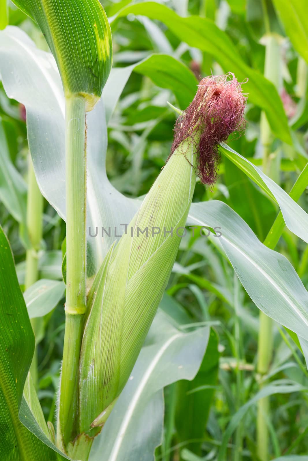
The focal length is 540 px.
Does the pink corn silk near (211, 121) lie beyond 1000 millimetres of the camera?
no
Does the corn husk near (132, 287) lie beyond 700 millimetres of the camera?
no
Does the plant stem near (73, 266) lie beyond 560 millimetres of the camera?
no
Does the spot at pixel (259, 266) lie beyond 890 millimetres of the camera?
no
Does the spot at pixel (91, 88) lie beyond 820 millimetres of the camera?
no
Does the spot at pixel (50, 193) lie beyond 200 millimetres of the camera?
yes
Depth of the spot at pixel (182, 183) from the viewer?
435 millimetres
